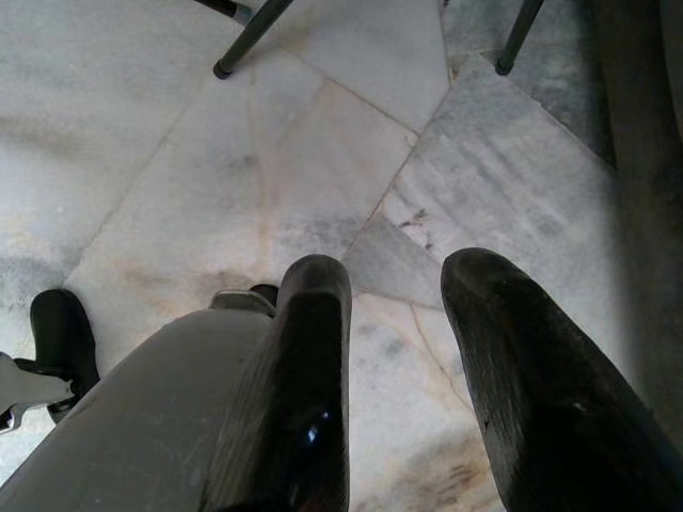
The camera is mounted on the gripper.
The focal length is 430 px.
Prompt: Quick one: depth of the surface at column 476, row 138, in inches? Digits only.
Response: 25.7

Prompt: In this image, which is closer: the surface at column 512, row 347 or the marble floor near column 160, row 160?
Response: surface at column 512, row 347

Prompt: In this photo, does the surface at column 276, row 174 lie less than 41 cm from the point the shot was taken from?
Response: No.

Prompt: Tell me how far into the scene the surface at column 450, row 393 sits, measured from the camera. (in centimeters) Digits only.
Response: 63.8

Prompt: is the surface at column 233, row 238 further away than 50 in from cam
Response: No.

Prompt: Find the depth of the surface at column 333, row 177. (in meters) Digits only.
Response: 0.634

